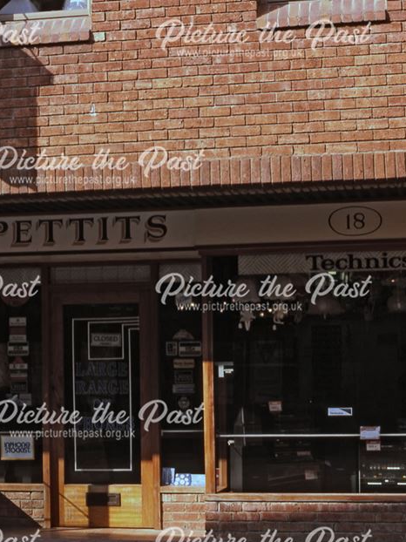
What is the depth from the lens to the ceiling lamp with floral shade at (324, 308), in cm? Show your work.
Edge pixels: (307, 312), (341, 305)
Real size across the view ≈ 31.7 cm
Size in pixels = √((341 - 307)² + (312 - 305)²) = 35 px
Focal length ≈ 1140 px
Distance from the camera = focal length · real size / size in pixels = 1140 · 31.7 / 35 = 1032.5 cm
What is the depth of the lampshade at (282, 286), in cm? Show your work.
Edge pixels: (265, 292), (297, 292)
Real size across the view ≈ 30.4 cm
Size in pixels = 297 - 265 = 32 px
Distance from the camera = focal length · real size / size in pixels = 1140 · 30.4 / 32 = 1083.0 cm
